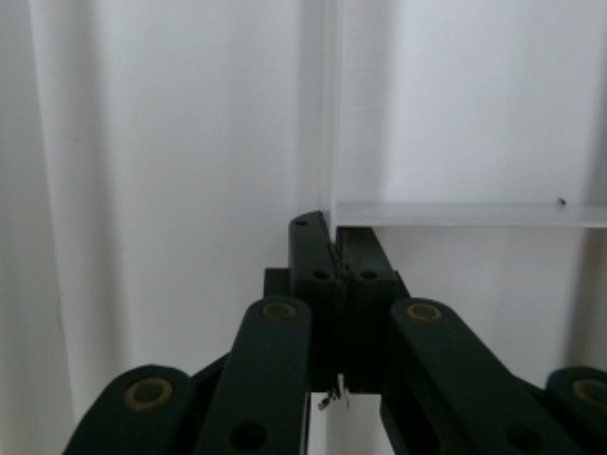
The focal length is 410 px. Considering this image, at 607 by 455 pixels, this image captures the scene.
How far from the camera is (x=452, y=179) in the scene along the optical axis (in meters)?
0.169

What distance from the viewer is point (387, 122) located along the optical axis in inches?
6.45

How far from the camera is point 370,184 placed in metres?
0.168

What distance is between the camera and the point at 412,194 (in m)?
0.169

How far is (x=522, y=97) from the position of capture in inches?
6.49

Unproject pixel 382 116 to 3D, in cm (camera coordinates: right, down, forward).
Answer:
(3.1, -4.4, 16.3)

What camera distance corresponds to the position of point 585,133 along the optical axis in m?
0.169

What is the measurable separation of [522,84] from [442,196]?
0.053 metres

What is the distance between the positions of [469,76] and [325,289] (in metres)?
0.122

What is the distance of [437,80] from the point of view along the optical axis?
0.532 ft

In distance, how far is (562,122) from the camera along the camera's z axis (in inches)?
6.59

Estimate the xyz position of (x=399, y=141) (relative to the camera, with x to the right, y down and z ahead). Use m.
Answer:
(0.038, -0.034, 0.165)

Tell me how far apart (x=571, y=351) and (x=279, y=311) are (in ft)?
0.561

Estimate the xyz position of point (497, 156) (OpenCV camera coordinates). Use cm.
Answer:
(7.8, -2.9, 16.8)

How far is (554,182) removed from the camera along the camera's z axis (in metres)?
0.171
